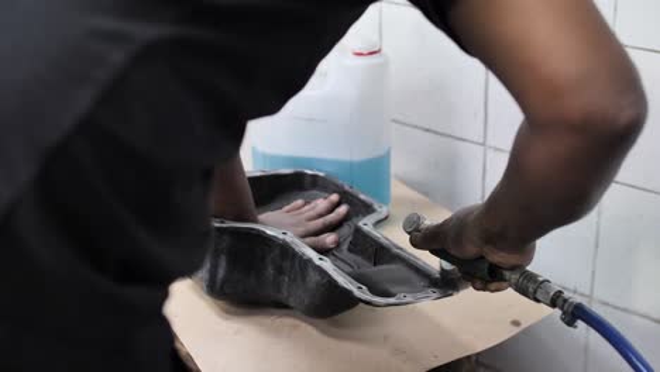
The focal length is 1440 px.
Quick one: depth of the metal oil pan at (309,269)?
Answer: About 182 cm
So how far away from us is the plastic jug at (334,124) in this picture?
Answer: About 211 cm
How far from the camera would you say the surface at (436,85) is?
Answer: About 214 cm
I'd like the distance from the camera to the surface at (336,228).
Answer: About 201 cm
